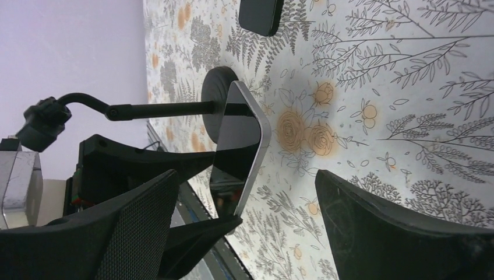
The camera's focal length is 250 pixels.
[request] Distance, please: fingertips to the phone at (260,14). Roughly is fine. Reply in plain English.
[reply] Right now, the phone at (260,14) is 7in from the gripper tips.
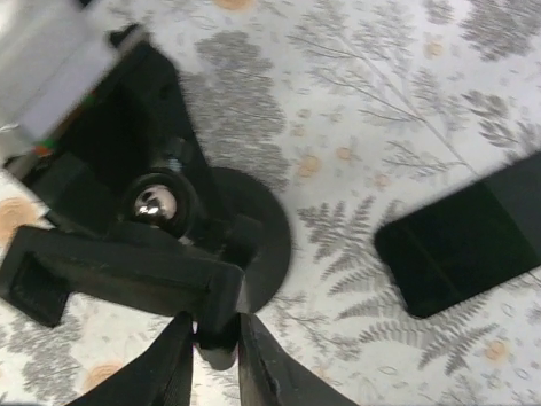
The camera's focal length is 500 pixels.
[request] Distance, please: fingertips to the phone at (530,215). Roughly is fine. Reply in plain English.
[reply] Right now, the phone at (530,215) is 11in from the gripper tips.
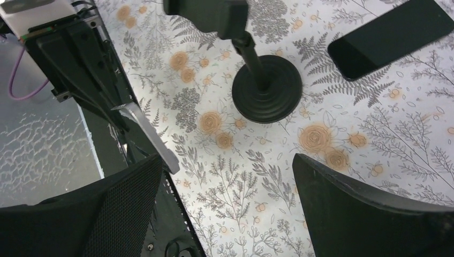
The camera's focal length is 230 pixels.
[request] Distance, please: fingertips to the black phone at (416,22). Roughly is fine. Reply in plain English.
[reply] Right now, the black phone at (416,22) is 14in from the gripper tips.
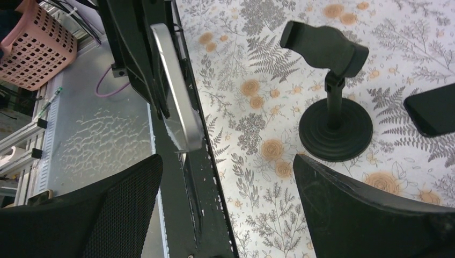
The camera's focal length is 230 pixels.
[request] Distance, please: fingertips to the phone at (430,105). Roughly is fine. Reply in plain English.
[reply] Right now, the phone at (430,105) is 14in from the gripper tips.
